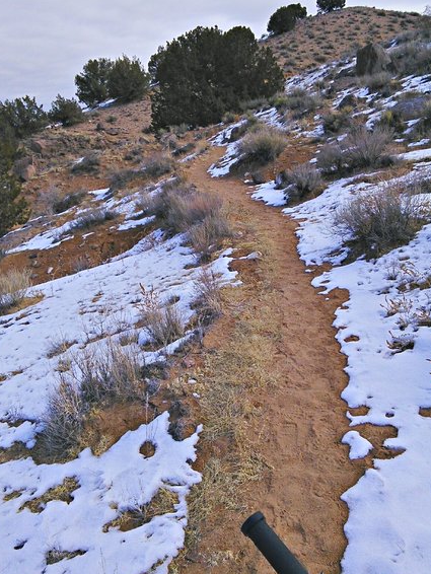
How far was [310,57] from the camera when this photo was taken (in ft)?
106

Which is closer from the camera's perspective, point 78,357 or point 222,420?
point 222,420

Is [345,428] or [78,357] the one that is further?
[78,357]

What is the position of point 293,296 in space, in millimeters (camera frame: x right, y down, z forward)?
(979, 120, 4989)

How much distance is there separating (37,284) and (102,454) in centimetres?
776

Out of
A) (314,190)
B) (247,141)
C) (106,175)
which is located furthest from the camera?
(106,175)

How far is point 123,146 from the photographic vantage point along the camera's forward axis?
2306 cm

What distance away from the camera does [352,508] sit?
2.33m

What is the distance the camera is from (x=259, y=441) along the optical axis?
2966 millimetres

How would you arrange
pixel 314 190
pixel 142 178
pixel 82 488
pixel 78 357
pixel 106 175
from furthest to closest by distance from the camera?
pixel 106 175, pixel 142 178, pixel 314 190, pixel 78 357, pixel 82 488

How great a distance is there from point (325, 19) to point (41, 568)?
49115mm

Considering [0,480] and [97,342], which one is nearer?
[0,480]

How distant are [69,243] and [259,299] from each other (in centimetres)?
801

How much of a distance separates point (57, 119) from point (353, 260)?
31.9 m

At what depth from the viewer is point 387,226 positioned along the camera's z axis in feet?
17.2

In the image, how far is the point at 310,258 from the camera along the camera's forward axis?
595 centimetres

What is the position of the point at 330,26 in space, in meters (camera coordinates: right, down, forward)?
(10.90, -24.75, 37.75)

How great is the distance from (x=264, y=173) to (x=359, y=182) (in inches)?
157

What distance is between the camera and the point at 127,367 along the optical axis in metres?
3.67

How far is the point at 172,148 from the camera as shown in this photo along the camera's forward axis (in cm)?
1918

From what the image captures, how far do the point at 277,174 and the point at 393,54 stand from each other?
12.6m

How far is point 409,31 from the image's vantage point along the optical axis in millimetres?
22881

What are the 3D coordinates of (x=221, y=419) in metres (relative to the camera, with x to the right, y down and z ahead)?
(0.05, 1.05, 3.15)
